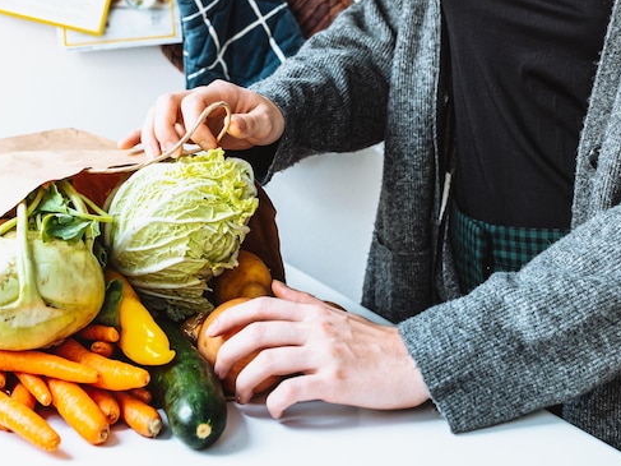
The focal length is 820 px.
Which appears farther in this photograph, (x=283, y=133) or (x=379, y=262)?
(x=379, y=262)

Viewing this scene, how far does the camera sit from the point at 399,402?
2.57 ft

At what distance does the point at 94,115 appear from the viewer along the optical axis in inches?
63.2

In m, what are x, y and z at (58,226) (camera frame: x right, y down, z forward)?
(-0.24, -0.01, 0.77)

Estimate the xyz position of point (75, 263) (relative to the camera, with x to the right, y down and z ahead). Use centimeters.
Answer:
(-22, 3, 76)

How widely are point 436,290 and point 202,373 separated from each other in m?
0.59

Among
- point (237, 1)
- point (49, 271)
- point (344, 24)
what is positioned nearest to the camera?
point (49, 271)

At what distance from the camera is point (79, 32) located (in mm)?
1534

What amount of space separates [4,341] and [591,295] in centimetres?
54

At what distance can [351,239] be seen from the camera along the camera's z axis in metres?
1.73

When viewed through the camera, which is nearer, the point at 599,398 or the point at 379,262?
the point at 599,398

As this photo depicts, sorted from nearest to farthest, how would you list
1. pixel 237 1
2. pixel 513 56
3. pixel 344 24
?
pixel 513 56 < pixel 344 24 < pixel 237 1

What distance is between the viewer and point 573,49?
100cm

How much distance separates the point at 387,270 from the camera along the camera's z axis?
1.28 m

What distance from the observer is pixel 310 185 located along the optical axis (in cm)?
170

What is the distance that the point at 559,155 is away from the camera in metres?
1.04

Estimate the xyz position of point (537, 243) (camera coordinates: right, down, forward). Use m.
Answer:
(0.30, 0.01, 1.07)

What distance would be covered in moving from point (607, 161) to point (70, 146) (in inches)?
25.8

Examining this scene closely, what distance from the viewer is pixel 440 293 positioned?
1.26m

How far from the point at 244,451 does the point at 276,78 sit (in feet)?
1.88

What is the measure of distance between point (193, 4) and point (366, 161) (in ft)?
1.47

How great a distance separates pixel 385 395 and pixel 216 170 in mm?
292
